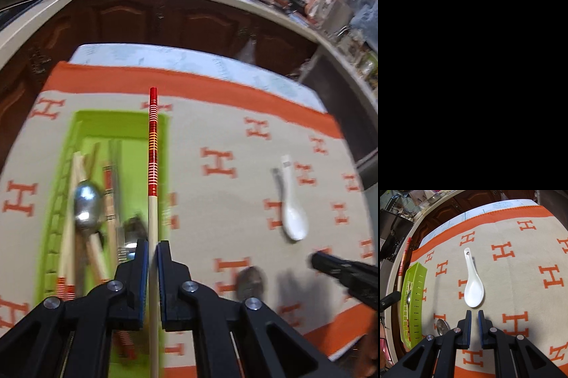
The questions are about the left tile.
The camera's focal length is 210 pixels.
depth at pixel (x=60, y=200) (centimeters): 18.1
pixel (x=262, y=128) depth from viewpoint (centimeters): 34.1
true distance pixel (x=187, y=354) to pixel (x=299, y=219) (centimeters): 23.2
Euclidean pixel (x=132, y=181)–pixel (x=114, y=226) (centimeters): 5.9
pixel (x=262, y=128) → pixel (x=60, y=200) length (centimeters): 33.0
